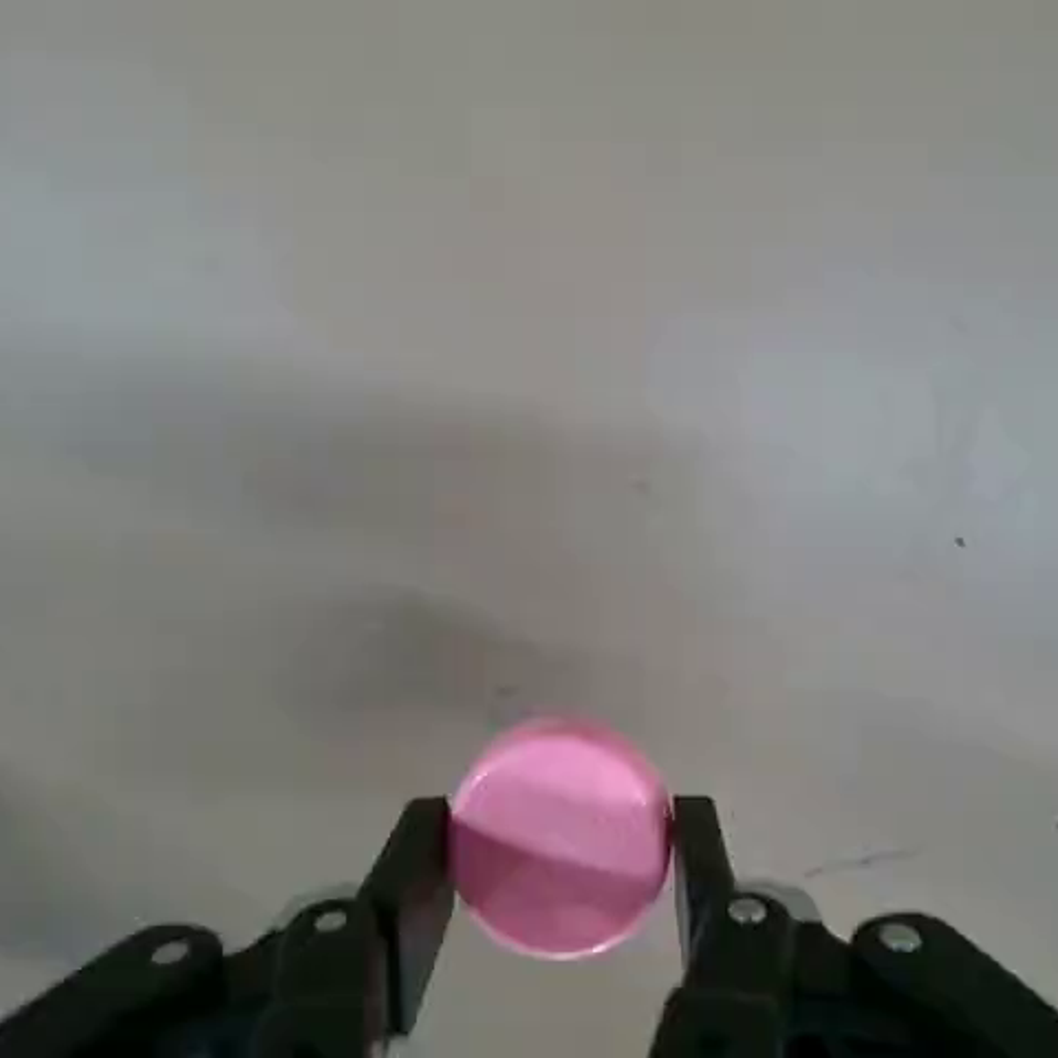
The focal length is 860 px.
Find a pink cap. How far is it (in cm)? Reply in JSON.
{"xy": [558, 847], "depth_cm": 14.4}
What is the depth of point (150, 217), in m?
0.27
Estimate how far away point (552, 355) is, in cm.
26.7
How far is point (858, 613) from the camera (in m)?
0.27
